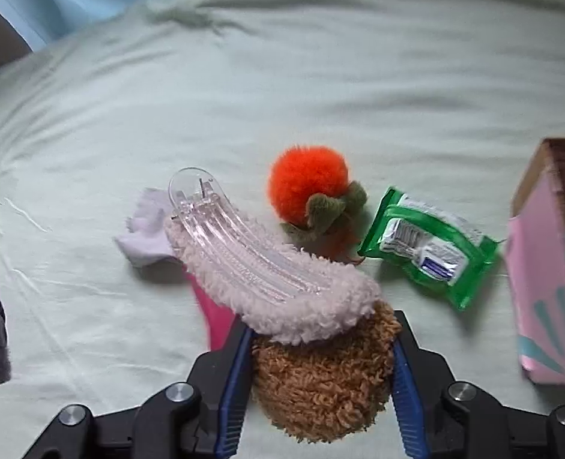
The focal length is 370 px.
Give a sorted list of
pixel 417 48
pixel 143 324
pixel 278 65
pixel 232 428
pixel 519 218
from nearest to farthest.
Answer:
pixel 232 428
pixel 519 218
pixel 143 324
pixel 417 48
pixel 278 65

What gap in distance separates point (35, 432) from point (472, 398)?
461 mm

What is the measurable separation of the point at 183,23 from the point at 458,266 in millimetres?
551

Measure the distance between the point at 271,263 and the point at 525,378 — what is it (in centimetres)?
25.1

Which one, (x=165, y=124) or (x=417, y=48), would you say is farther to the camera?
(x=165, y=124)

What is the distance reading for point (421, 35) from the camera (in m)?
0.398

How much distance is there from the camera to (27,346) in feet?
1.184

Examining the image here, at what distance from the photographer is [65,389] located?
1.069 ft

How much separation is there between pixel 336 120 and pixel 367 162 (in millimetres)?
65

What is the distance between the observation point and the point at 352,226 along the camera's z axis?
317 millimetres

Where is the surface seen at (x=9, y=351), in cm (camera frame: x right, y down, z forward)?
(-36.2, 15.7, 36.6)

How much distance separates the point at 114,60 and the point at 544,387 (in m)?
0.731

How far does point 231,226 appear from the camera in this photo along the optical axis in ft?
0.458

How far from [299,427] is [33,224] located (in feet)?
1.637

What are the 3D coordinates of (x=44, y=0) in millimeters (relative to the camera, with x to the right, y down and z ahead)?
(-718, -660, 758)

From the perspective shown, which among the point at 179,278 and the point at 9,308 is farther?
the point at 9,308

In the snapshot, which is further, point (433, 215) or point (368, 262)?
point (368, 262)

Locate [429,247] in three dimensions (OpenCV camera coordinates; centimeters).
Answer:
(11.5, 1.4, 27.5)

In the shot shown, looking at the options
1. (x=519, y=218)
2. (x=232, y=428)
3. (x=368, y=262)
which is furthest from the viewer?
(x=368, y=262)

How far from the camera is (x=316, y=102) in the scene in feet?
1.291

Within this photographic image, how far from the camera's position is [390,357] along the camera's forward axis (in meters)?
0.097

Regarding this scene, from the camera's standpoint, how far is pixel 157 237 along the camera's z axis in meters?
0.358

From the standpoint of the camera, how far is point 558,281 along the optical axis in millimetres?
185
